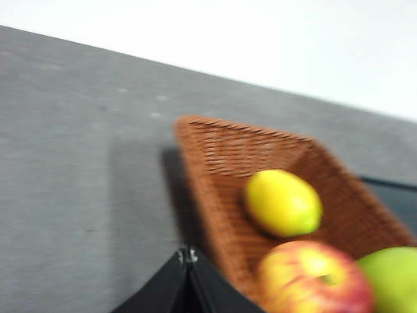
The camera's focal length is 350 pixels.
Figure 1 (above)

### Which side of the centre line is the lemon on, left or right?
Right

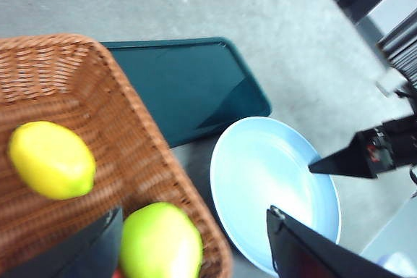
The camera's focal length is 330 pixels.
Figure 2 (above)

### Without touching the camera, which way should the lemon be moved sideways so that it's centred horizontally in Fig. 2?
Right

